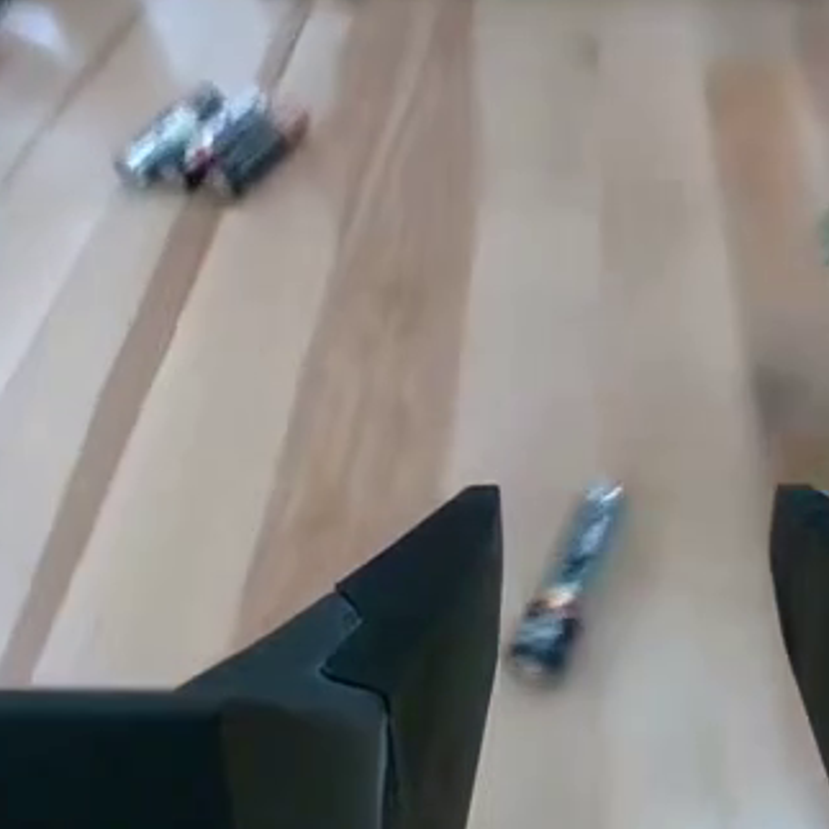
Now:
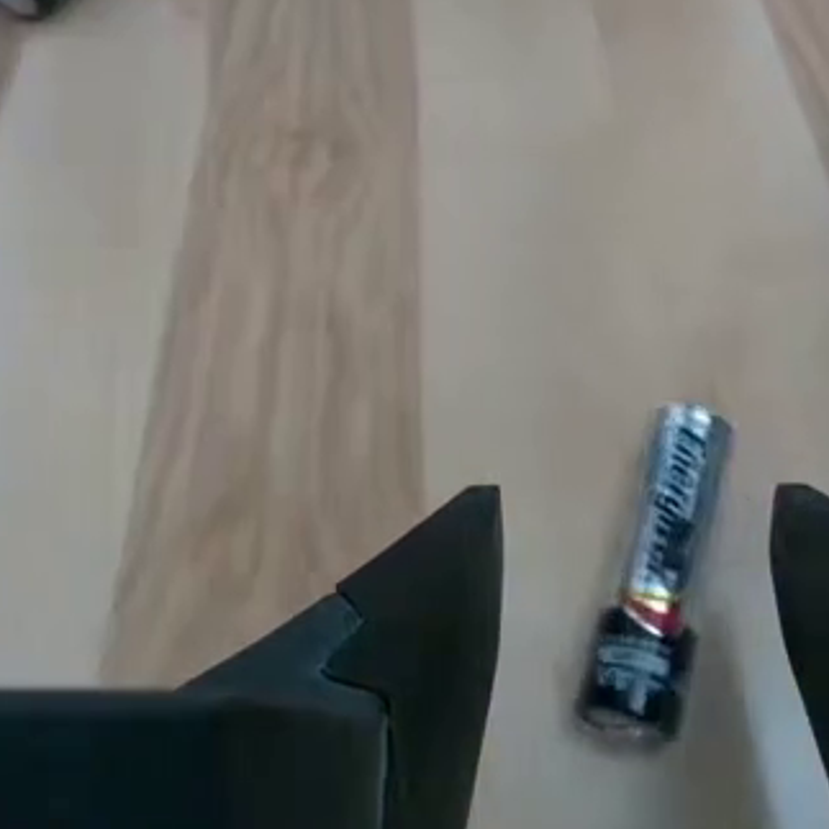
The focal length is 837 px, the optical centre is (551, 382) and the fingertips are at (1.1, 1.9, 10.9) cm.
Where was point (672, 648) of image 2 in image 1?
[565, 625]
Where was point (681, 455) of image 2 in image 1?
[593, 514]
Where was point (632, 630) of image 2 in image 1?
[545, 614]
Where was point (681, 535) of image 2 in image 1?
[583, 560]
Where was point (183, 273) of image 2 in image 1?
[308, 375]
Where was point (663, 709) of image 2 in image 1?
[554, 660]
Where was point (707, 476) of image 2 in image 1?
[609, 526]
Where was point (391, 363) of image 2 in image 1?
[431, 440]
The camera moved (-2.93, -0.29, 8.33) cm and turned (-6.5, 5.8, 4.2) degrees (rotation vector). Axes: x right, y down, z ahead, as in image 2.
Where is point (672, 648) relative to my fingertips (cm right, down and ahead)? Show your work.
In image 1: (565, 625)
Lens distortion: small
With the camera's turn undone = (565, 625) rotated by (6.5, -5.8, -4.2) degrees = (495, 527)
Shift in x = 495 - 672 = -177 px
Pixels from centre = 495 - 551 = -56 px
Depth = (focal length * move right - pixels from centre * move ahead) / shift = (837 * (-2.93) - (-56) * 8.33) / (-177) = (-2452.41 - (-466.48)) / (-177) = -1985.93 / (-177) = 11.2 cm
Right of the camera = (x - centre x) * depth / focal length = (672 - 551) * 11.2 / 837 = 1.6 cm
Down from the camera = (y - centre y) * depth / focal length = (648 - 382) * 11.2 / 837 = 3.6 cm
Offset = (right, down, depth) - fingertips = (1.6, 3.6, 11.2) - (1.1, 1.9, 10.9) = (0.5, 1.7, 0.3) cm
If I closed now, would that point be between the fingertips? maybe
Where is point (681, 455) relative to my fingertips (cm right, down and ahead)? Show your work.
In image 1: (593, 514)
Lens distortion: small
With the camera's turn undone = (593, 514) rotated by (6.5, -5.8, -4.2) degrees = (514, 418)
Shift in x = 514 - 681 = -167 px
Pixels from centre = 514 - 551 = -37 px
Depth = (focal length * move right - pixels from centre * move ahead) / shift = (837 * (-2.93) - (-37) * 8.33) / (-167) = (-2452.41 - (-308.21)) / (-167) = -2144.2 / (-167) = 12.8 cm
Right of the camera = (x - centre x) * depth / focal length = (681 - 551) * 12.8 / 837 = 2.0 cm
Down from the camera = (y - centre y) * depth / focal length = (455 - 382) * 12.8 / 837 = 1.1 cm
Offset = (right, down, depth) - fingertips = (2.0, 1.1, 12.8) - (1.1, 1.9, 10.9) = (0.9, -0.8, 1.9) cm
If I closed now, would that point be between the fingertips? no
